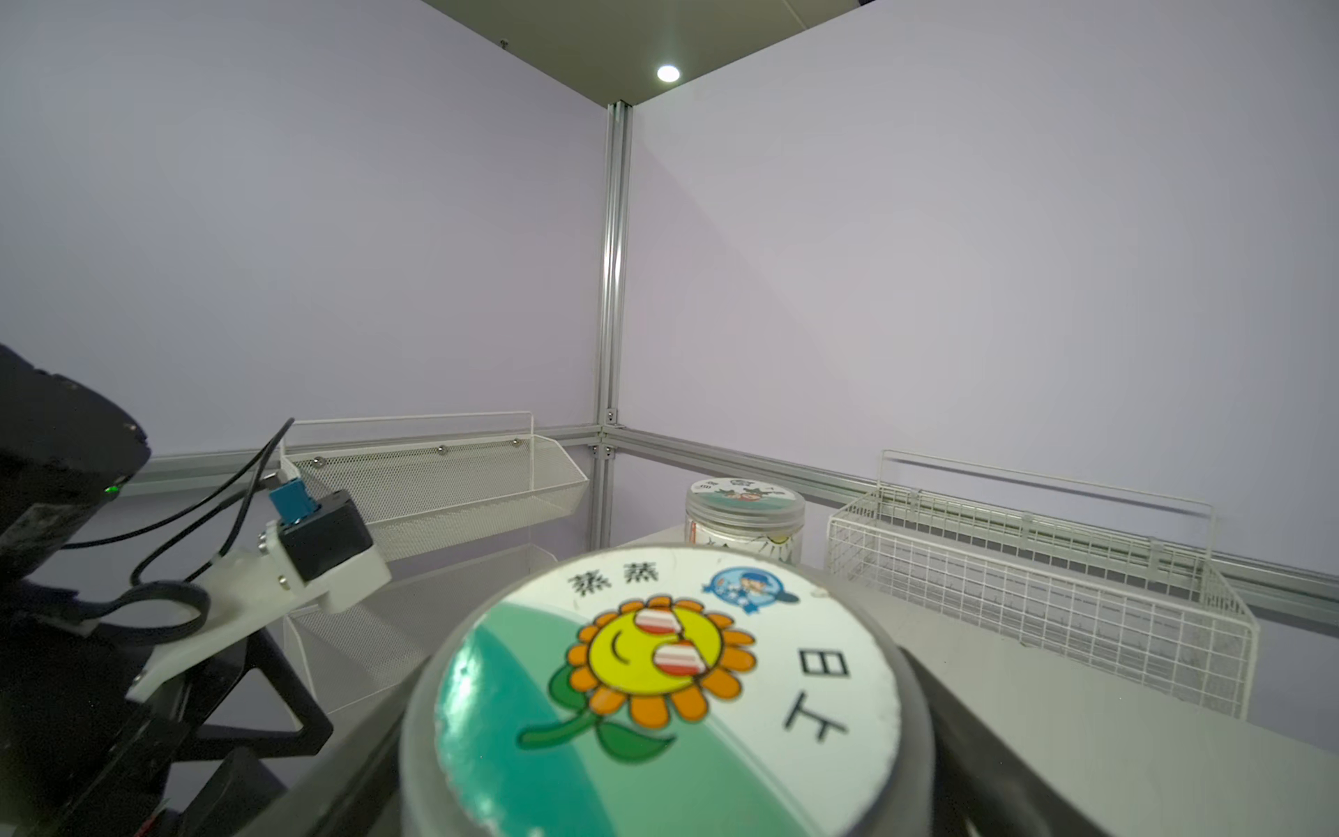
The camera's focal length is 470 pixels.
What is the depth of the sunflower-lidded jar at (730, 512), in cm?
31.6
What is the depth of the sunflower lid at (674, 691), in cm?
6.8
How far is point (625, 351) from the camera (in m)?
0.862
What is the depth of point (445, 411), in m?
0.673
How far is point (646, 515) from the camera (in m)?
0.840
